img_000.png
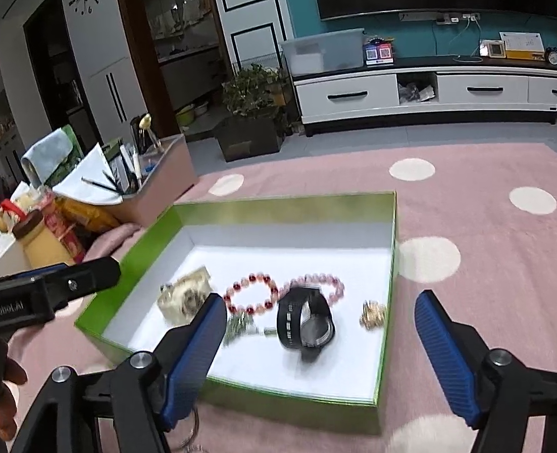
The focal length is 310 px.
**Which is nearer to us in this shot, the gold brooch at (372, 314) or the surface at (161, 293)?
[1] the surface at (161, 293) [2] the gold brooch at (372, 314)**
[2] the gold brooch at (372, 314)

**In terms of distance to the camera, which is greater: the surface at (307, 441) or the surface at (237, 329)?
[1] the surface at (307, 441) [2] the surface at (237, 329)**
[2] the surface at (237, 329)

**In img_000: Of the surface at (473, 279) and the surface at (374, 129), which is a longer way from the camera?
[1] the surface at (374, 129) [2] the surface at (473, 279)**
[1] the surface at (374, 129)

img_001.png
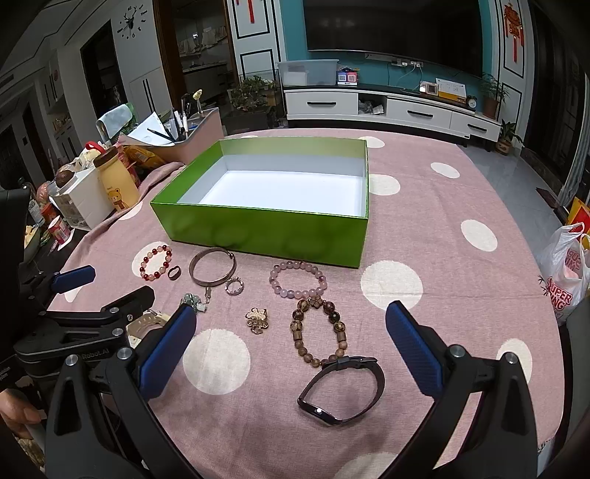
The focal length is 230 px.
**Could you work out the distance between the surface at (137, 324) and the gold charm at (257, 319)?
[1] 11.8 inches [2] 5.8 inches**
[2] 5.8 inches

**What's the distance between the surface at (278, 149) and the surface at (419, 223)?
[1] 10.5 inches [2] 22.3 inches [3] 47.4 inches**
[1] 10.5 inches

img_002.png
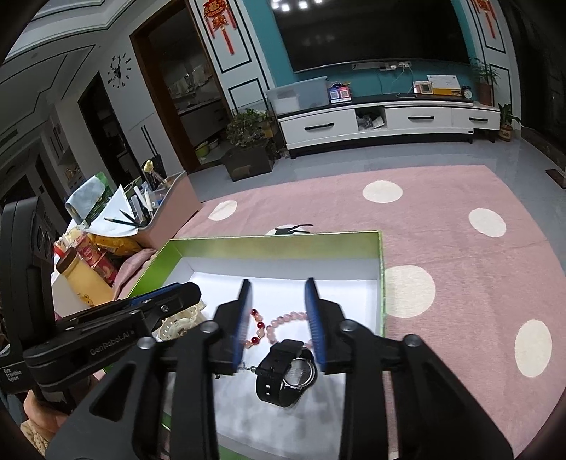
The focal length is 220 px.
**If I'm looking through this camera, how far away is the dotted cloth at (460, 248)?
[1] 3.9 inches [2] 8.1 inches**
[2] 8.1 inches

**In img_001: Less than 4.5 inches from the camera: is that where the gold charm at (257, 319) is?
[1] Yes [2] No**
[2] No

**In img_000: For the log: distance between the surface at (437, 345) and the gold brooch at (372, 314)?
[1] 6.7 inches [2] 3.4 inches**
[1] 6.7 inches

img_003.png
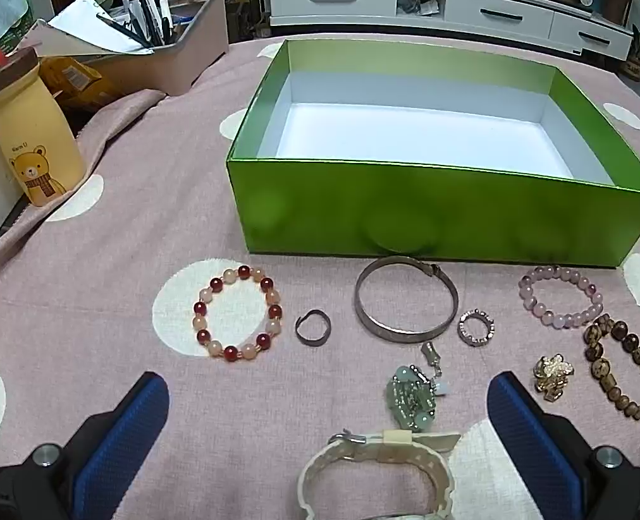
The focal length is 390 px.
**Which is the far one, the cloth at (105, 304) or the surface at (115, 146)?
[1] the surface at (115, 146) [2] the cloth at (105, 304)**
[1] the surface at (115, 146)

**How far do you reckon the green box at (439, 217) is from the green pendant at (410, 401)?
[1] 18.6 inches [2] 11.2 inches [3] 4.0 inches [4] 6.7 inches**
[3] 4.0 inches

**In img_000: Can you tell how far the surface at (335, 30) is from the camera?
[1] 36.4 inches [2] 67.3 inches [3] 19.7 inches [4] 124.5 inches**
[2] 67.3 inches

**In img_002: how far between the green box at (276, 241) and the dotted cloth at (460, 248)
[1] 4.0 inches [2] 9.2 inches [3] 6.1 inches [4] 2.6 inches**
[2] 9.2 inches

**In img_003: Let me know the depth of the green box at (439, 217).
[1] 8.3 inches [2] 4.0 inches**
[1] 8.3 inches

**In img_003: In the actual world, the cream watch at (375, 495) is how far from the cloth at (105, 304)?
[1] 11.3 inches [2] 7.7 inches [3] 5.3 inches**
[2] 7.7 inches

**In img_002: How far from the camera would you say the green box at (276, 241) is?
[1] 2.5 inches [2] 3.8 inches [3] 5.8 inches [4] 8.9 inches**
[4] 8.9 inches

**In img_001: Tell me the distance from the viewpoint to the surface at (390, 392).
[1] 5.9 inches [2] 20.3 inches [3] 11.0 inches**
[1] 5.9 inches

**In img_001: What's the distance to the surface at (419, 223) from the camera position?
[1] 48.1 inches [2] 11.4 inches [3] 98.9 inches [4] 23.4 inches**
[2] 11.4 inches

